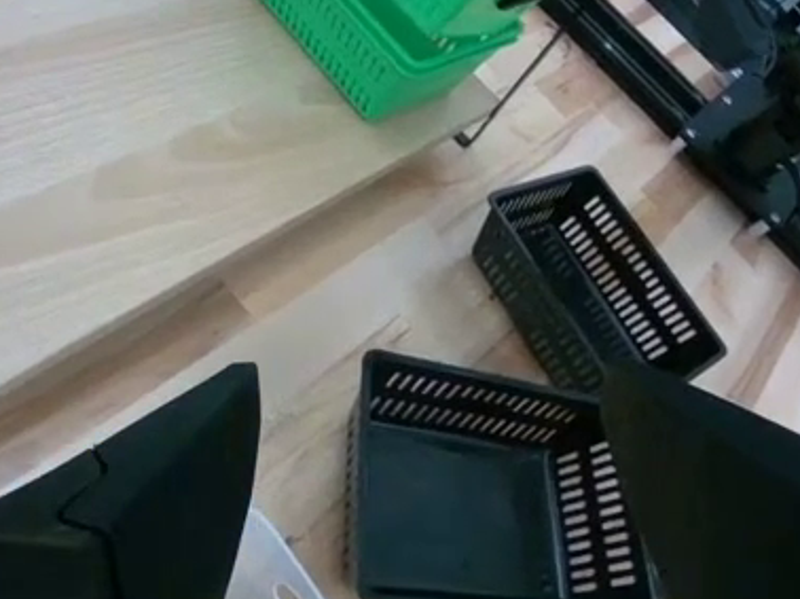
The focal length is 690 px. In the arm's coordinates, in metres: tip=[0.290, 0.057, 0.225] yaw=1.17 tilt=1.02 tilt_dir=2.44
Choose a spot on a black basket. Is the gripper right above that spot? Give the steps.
Black basket: at (600, 305)
Going straight down, the gripper lands at: (170, 591)
Gap right in the picture ~ 0.279 m
Gap up in the picture ~ 0.215 m
Picture right, in the arm's axes = (cos(yaw), sin(yaw)) = (cos(1.17), sin(1.17)) = (0.390, 0.921)
Picture up, in the arm's axes = (-sin(yaw), cos(yaw)) = (-0.921, 0.390)
Move = gap right * picture right + gap up * picture up = 0.279 * (0.390, 0.921) + 0.215 * (-0.921, 0.390) = (-0.089, 0.341) m
New position = tip + move = (0.290, 0.057) + (-0.089, 0.341) = (0.201, 0.398) m
Length of the move = sqrt((-0.089)**2 + 0.341**2) = 0.352 m
Lined up (within 0.02 m)? 0.352 >= 0.02, so no
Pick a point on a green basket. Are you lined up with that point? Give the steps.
Green basket: at (392, 66)
Going straight down, the gripper lands at: (170, 591)
Gap right in the picture ~ 0.064 m
Gap up in the picture ~ 0.259 m
Picture right, in the arm's axes = (cos(yaw), sin(yaw)) = (cos(1.17), sin(1.17)) = (0.390, 0.921)
Picture up, in the arm's axes = (-sin(yaw), cos(yaw)) = (-0.921, 0.390)
Move = gap right * picture right + gap up * picture up = 0.064 * (0.390, 0.921) + 0.259 * (-0.921, 0.390) = (-0.214, 0.160) m
New position = tip + move = (0.290, 0.057) + (-0.214, 0.160) = (0.076, 0.217) m
Length of the move = sqrt((-0.214)**2 + 0.160**2) = 0.267 m
Lined up (within 0.02 m)? 0.267 >= 0.02, so no
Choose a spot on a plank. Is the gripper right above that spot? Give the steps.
Plank: at (7, 147)
Going straight down, the gripper lands at: (170, 591)
Gap right in the picture ~ -0.104 m
Gap up in the picture ~ 0.180 m
Picture right, in the arm's axes = (cos(yaw), sin(yaw)) = (cos(1.17), sin(1.17)) = (0.390, 0.921)
Picture up, in the arm's axes = (-sin(yaw), cos(yaw)) = (-0.921, 0.390)
Move = gap right * picture right + gap up * picture up = -0.104 * (0.390, 0.921) + 0.180 * (-0.921, 0.390) = (-0.206, -0.026) m
New position = tip + move = (0.290, 0.057) + (-0.206, -0.026) = (0.084, 0.031) m
Length of the move = sqrt((-0.206)**2 + (-0.026)**2) = 0.208 m
Lined up (within 0.02 m)? 0.208 >= 0.02, so no
